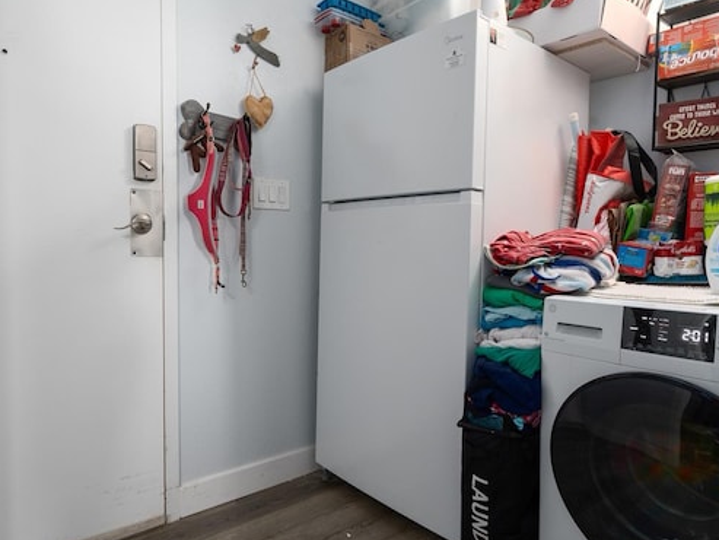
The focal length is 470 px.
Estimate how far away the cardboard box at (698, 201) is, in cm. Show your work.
Edges: (702, 171), (690, 240)
Real size ≈ 21.2 cm
Apparent size = sqrt((702 - 690)^2 + (240 - 171)^2) = 70 px
Depth = focal length * real size / apparent size = 470 * 21.2 / 70 = 142.3 cm
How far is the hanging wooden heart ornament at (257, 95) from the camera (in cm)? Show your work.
Edges: (255, 58), (259, 129)
Real size ≈ 25.6 cm
Apparent size = sqrt((259 - 255)^2 + (129 - 58)^2) = 71 px
Depth = focal length * real size / apparent size = 470 * 25.6 / 71 = 169.5 cm
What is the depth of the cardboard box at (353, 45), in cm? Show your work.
Edges: (324, 69), (391, 39)
Real size ≈ 28.5 cm
Apparent size = sqrt((391 - 324)^2 + (69 - 39)^2) = 73 px
Depth = focal length * real size / apparent size = 470 * 28.5 / 73 = 183.5 cm
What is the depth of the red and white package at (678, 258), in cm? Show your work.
Edges: (653, 259), (703, 258)
Real size ≈ 15.0 cm
Apparent size = sqrt((703 - 653)^2 + (259 - 258)^2) = 50 px
Depth = focal length * real size / apparent size = 470 * 15.0 / 50 = 141.0 cm
